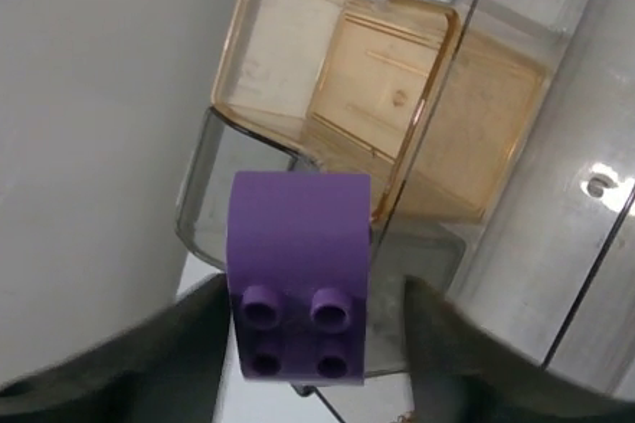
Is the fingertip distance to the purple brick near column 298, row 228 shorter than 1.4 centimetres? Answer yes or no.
No.

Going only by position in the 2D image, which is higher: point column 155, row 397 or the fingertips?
The fingertips.

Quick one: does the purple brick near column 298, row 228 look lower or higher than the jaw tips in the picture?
Higher.

